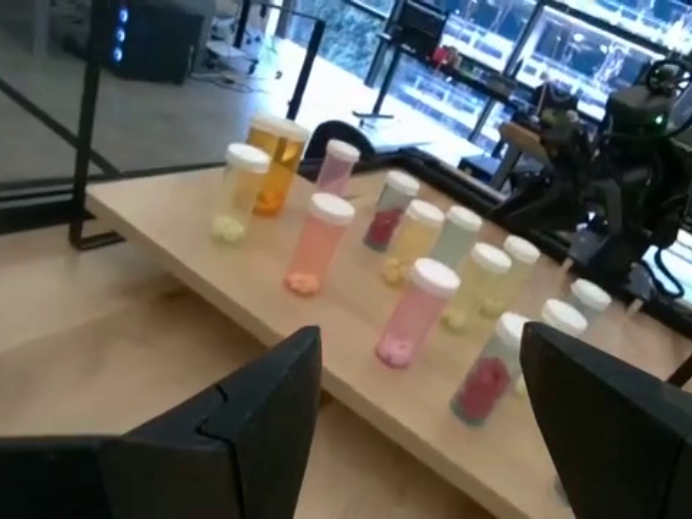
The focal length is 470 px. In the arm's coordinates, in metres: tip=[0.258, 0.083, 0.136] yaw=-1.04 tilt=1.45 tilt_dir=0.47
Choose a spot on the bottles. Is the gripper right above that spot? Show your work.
Bottles: pixel (410, 309)
Spot straight below the gripper: below the image
Gap right in the image ≈ 0.035 m
Gap up in the image ≈ 0.123 m
Image right, in the arm's axes = (cos(yaw), sin(yaw)) = (cos(-1.04), sin(-1.04)) = (0.506, -0.862)
Image up, in the arm's axes = (-sin(yaw), cos(yaw)) = (0.862, 0.506)
Move = gap right * image right + gap up * image up = 0.035 * (0.506, -0.862) + 0.123 * (0.862, 0.506) = (0.124, 0.032) m
New position = tip + move = (0.258, 0.083) + (0.124, 0.032) = (0.382, 0.115) m
Distance to move = sqrt(0.124^2 + 0.032^2) = 0.128 m
Lined up (within 0.02 m)? 0.128 >= 0.02, so no
